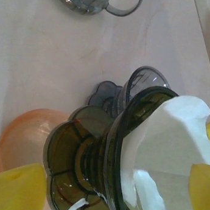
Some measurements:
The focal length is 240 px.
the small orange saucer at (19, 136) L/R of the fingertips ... left
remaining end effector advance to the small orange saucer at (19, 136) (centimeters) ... 13
